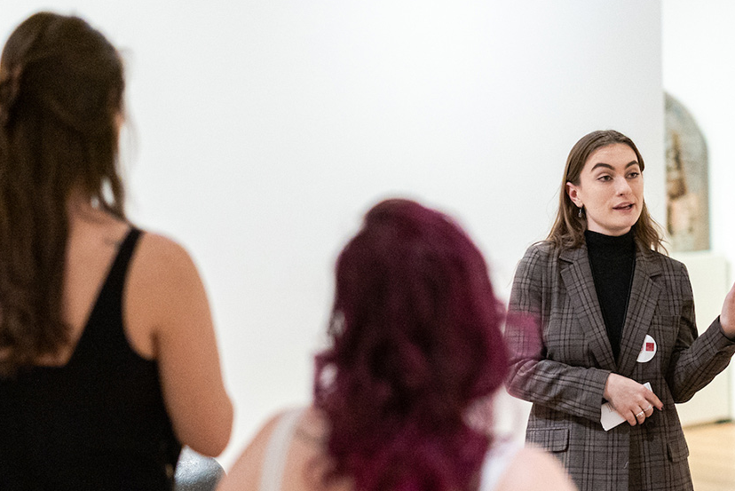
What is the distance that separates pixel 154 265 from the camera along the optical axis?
6.11 ft

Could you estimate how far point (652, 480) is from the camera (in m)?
3.27

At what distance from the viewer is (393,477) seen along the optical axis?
1499 millimetres

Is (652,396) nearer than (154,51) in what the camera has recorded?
Yes

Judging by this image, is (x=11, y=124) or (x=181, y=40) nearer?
(x=11, y=124)

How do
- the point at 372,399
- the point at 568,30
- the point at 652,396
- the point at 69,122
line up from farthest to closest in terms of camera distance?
the point at 568,30 > the point at 652,396 > the point at 69,122 > the point at 372,399

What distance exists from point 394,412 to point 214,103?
3647 mm

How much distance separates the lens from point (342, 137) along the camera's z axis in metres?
5.39

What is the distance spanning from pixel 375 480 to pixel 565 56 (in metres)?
4.51

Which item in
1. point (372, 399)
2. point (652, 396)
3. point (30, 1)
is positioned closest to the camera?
point (372, 399)

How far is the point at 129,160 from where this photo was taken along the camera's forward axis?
212cm

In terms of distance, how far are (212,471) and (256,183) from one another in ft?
5.94

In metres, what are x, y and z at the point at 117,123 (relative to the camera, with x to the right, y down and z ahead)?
(-0.30, -0.15, 1.96)

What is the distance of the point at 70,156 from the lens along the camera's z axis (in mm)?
1910

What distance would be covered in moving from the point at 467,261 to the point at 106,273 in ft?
1.63

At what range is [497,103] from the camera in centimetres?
573

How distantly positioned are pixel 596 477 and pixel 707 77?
7.04 meters

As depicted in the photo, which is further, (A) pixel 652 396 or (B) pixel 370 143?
(B) pixel 370 143

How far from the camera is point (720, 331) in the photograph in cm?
324

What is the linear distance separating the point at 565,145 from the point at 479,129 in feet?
1.23

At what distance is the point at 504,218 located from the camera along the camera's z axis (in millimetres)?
5771

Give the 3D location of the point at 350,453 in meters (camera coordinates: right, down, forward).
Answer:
(-0.02, 0.20, 1.52)

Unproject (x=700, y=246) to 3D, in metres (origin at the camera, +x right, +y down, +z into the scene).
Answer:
(2.06, 0.01, 9.94)
